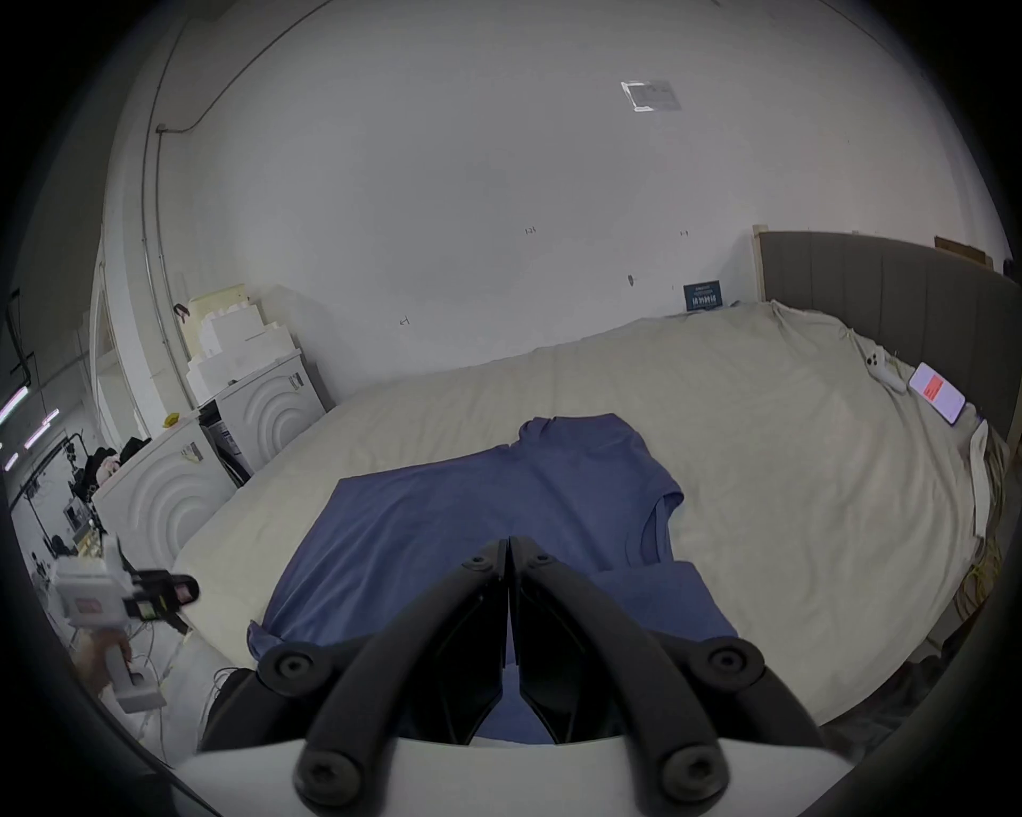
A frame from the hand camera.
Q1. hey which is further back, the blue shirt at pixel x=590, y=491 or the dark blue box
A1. The dark blue box, it's more distant.

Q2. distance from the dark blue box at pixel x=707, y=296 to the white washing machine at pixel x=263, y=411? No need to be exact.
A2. Looks like 77 in.

